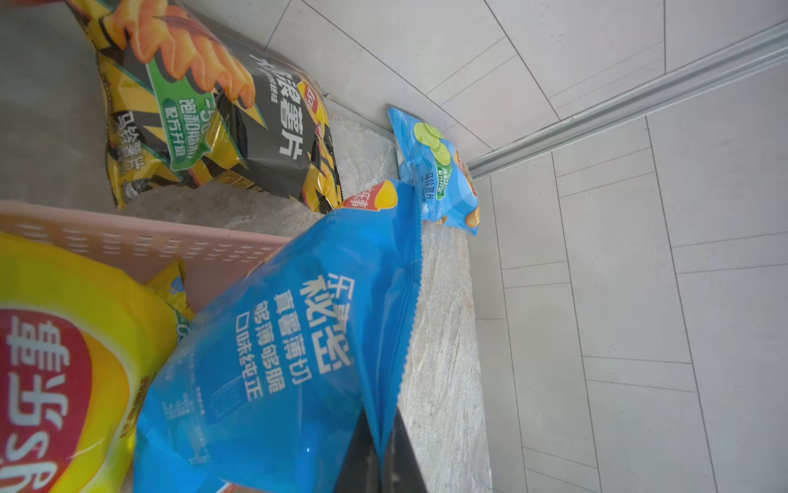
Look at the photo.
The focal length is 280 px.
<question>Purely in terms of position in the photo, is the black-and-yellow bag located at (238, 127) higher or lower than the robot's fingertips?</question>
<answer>The black-and-yellow bag located at (238, 127) is higher in the photo.</answer>
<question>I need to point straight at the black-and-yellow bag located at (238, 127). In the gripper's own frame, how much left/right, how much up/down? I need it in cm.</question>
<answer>You'd move 10.5 centimeters to the left and 7.5 centimeters up.</answer>
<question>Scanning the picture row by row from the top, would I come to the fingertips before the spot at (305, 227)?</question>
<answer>No.</answer>
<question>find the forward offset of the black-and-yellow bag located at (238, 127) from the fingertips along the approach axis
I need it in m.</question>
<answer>I'd say 0.151 meters.</answer>
